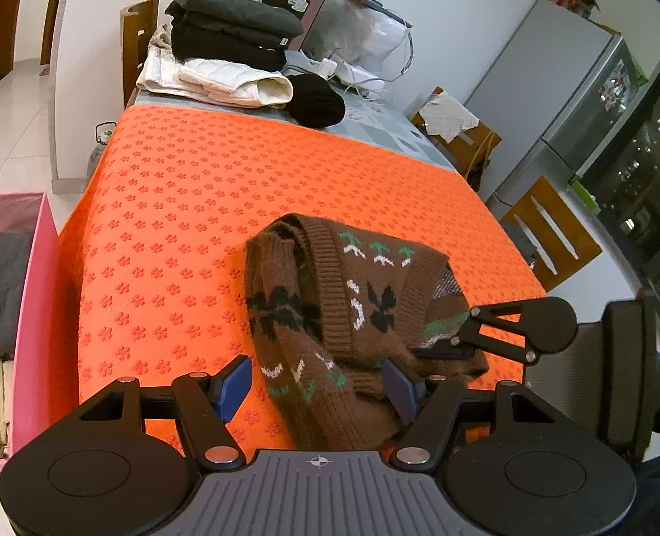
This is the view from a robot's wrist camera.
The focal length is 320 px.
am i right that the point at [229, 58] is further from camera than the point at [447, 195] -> nope
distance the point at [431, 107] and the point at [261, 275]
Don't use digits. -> one thousand four hundred twenty-nine millimetres
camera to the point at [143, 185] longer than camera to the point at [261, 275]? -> yep
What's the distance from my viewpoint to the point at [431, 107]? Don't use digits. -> one thousand three hundred forty-eight millimetres
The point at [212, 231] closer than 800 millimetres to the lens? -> yep
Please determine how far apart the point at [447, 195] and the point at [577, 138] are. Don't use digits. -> one thousand two hundred twenty-two millimetres
